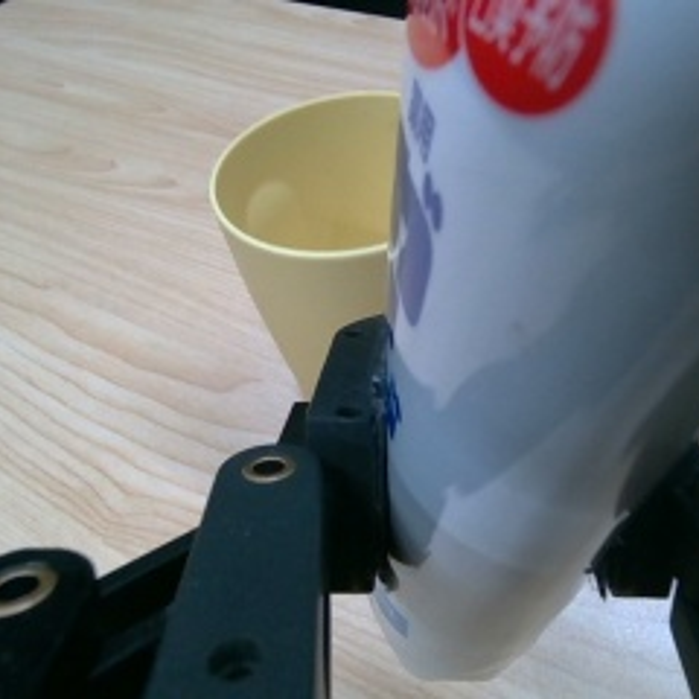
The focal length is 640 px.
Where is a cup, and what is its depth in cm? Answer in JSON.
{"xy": [304, 179], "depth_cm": 23.6}
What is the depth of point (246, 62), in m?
0.463
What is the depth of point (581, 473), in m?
0.063
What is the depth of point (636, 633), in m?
0.199
